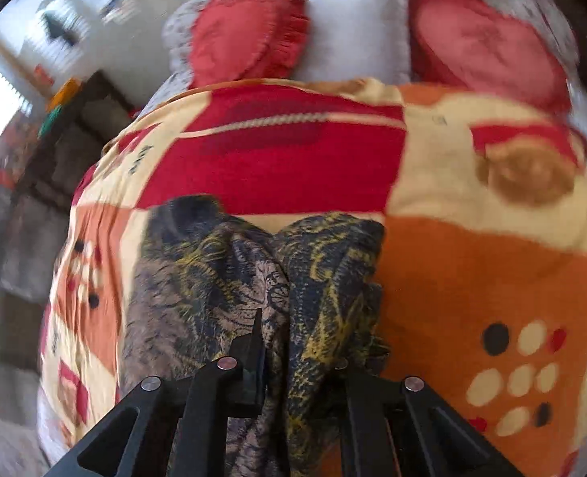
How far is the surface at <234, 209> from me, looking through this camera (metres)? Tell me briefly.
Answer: The camera is separated from the surface at <234, 209> by 0.249 m.
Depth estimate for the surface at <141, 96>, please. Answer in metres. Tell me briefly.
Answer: Along the camera's viewing axis, the surface at <141, 96> is 1.227 m out.
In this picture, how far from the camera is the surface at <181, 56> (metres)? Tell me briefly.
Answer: The distance from the camera to the surface at <181, 56> is 0.646 m.
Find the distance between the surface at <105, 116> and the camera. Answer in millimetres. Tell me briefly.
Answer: Along the camera's viewing axis, the surface at <105, 116> is 1245 mm out.
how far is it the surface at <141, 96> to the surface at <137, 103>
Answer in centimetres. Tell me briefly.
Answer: The estimated distance from the surface at <137, 103> to the surface at <141, 96> is 10.9 cm.
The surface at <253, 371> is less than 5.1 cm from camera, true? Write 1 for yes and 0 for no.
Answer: 0
